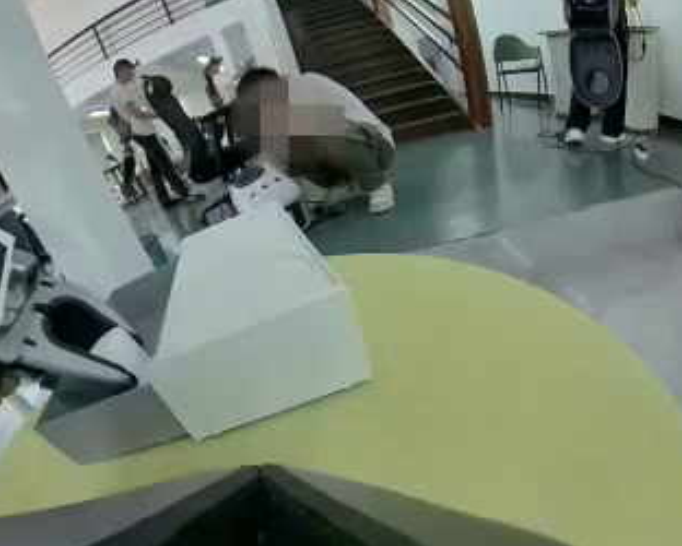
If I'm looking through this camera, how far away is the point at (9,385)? 17.7 cm
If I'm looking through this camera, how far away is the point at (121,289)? 37.9 cm
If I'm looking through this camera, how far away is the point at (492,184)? 172.2 cm
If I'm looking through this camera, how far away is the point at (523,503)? 14.6 cm
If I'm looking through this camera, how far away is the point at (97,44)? 451.6 cm
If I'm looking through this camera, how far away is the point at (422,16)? 301.8 cm
